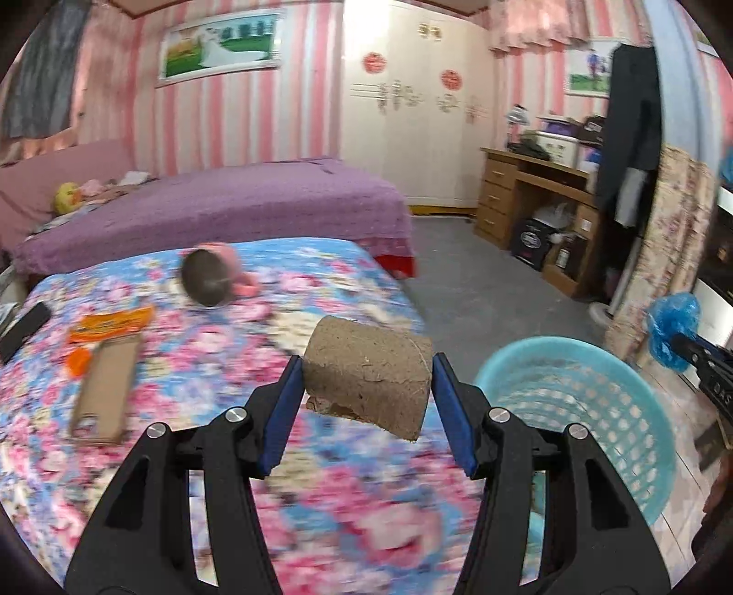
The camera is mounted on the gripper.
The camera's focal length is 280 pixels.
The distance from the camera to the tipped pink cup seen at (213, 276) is 321 mm.
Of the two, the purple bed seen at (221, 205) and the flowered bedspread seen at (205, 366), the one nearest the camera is the flowered bedspread.
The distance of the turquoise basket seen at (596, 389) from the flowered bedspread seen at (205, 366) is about 443 mm.
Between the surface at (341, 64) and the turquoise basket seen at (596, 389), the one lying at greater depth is the surface at (341, 64).
